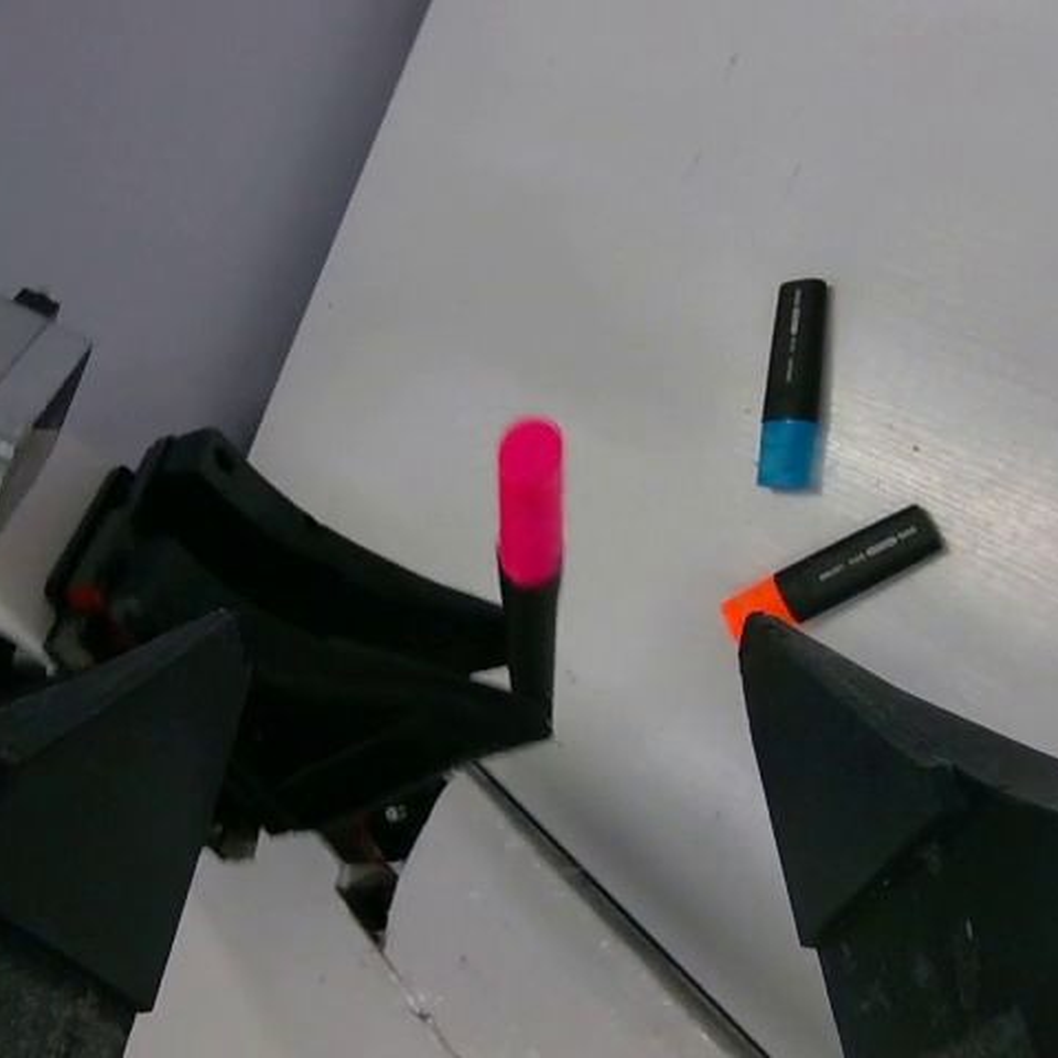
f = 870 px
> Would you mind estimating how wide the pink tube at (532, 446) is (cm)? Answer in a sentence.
The span of the pink tube at (532, 446) from edge to edge is 1.4 cm.
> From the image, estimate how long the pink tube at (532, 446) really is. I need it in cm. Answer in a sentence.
Lengthwise, the pink tube at (532, 446) comes in at around 4.0 cm.
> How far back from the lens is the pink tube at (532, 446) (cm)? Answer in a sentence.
The pink tube at (532, 446) lies at roughly 20.0 cm from the camera.
